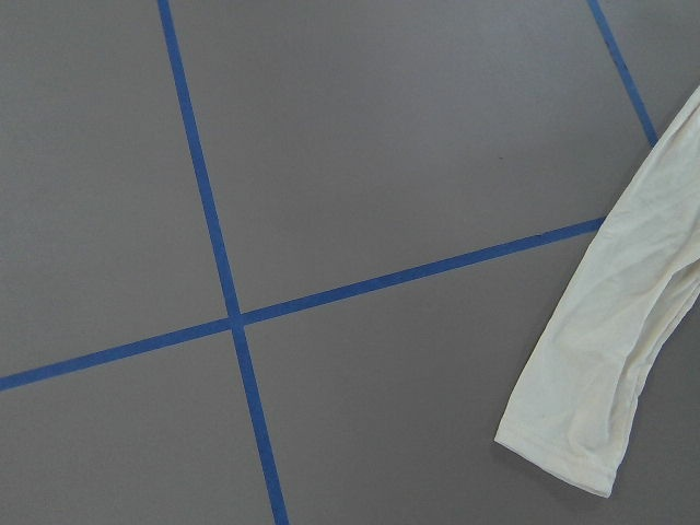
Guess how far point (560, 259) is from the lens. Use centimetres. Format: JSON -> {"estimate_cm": 43.2}
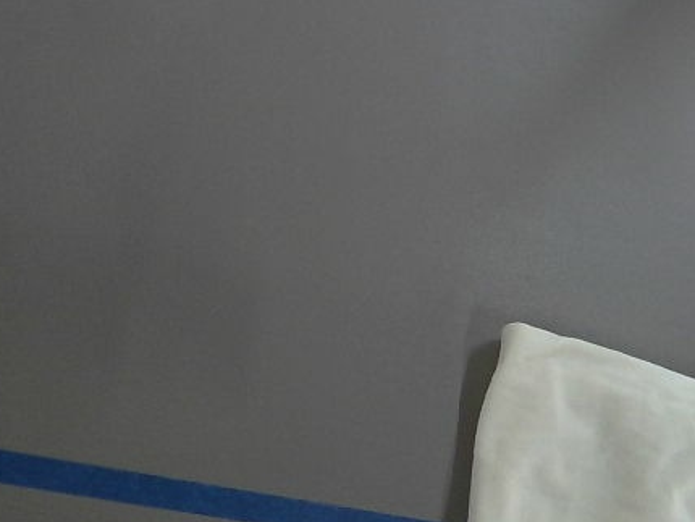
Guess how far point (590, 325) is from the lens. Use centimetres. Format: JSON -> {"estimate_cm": 32.4}
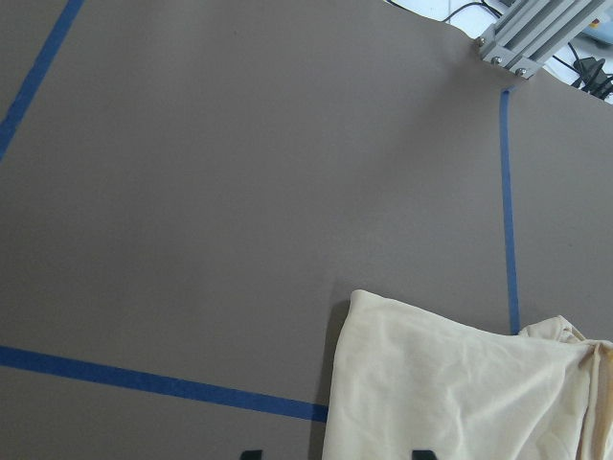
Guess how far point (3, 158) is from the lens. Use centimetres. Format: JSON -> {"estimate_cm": 27.7}
